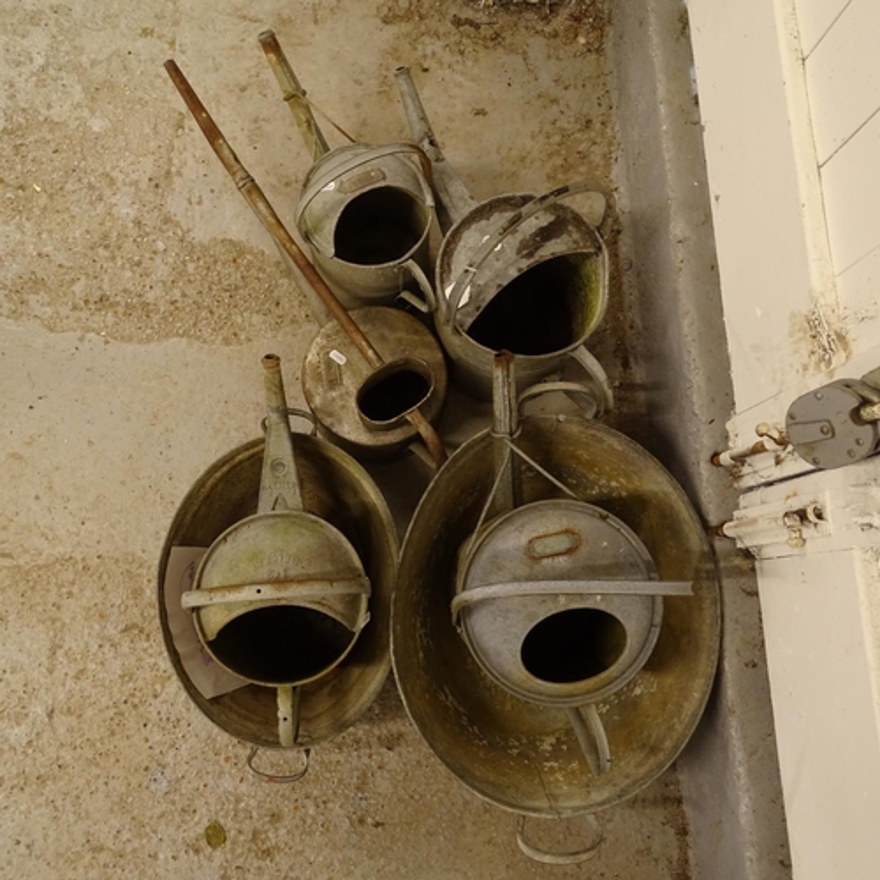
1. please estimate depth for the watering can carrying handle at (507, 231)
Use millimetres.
1600 millimetres.
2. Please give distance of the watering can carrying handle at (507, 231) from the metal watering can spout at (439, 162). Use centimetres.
24 centimetres.
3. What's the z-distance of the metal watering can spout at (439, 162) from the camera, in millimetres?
1771 millimetres.
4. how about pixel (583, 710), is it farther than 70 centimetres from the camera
Yep.
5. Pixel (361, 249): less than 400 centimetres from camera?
Yep.
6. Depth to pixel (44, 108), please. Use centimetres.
197 centimetres.
